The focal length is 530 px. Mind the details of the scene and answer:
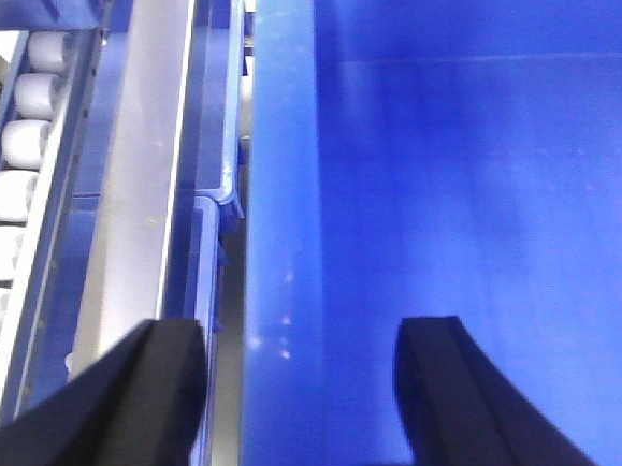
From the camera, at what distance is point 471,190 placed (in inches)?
11.68

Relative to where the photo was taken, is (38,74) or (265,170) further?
(38,74)

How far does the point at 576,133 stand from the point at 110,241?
10.24 inches

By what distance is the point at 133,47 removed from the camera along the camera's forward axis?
0.307m

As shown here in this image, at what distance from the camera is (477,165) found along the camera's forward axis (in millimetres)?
302

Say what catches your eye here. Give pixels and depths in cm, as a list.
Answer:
- steel strip (145, 127): 28.7 cm

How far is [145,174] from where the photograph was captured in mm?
276

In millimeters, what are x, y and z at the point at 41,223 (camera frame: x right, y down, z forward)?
(-155, -5, 305)

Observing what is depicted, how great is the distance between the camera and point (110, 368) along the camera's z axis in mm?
93

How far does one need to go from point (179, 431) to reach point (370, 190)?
0.722ft

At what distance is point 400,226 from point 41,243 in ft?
0.668

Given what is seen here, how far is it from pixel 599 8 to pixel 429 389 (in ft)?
0.908

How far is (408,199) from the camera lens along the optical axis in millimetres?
296

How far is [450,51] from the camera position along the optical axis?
0.314 m

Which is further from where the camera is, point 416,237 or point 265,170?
point 416,237

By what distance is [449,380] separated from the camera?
9.2cm

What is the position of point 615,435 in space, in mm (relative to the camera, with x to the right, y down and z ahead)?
(139, 92, 259)

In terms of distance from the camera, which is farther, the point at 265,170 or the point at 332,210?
the point at 332,210
